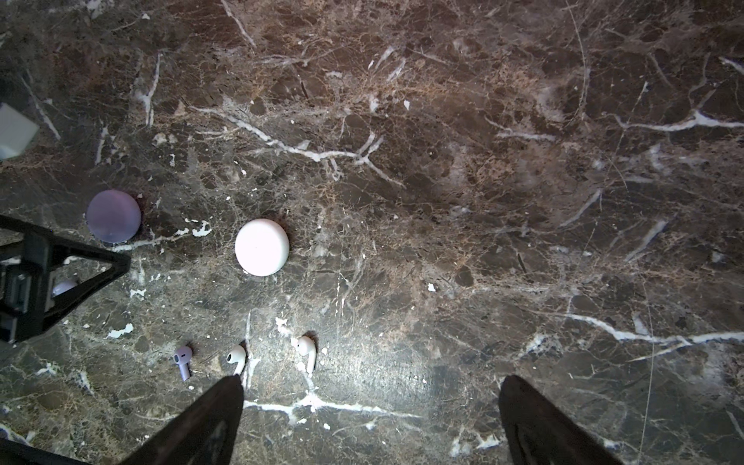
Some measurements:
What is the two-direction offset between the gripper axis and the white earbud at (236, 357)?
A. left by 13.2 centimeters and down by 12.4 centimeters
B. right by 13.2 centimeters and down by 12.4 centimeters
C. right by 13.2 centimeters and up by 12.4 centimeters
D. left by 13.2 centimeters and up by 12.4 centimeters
A
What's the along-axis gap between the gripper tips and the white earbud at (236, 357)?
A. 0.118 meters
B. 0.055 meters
A
